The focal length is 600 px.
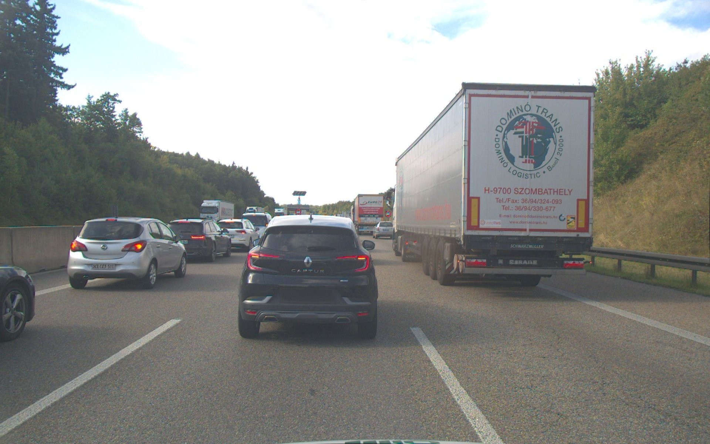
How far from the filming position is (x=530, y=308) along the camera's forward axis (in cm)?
1090

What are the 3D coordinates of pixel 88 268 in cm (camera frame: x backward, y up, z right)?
(-1214, -97, -553)

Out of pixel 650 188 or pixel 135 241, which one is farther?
pixel 650 188

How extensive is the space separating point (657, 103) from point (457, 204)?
137 feet

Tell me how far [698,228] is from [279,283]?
1970cm

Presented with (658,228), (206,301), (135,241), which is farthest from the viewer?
(658,228)

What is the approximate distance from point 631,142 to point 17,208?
54.1 m

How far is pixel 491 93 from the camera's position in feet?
37.4

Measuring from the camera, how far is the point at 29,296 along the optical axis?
24.6ft

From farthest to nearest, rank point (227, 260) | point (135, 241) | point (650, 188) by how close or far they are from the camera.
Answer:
point (650, 188) → point (227, 260) → point (135, 241)

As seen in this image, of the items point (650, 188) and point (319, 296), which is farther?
point (650, 188)

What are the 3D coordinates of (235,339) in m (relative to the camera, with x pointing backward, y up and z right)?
(-7.58, -1.46, -1.60)

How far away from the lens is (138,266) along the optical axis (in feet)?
40.2

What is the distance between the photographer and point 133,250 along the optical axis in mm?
12334

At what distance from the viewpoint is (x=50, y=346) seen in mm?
7155

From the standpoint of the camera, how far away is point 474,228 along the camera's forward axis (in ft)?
37.1

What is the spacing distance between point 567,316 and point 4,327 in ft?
26.4

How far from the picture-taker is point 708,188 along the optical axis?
25726 mm

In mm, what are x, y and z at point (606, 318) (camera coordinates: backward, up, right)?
(-9736, -1550, 4010)

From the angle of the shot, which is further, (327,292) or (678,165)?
(678,165)

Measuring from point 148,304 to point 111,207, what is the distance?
6960cm

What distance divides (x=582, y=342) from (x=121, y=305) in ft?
24.9

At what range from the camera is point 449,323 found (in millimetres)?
8877
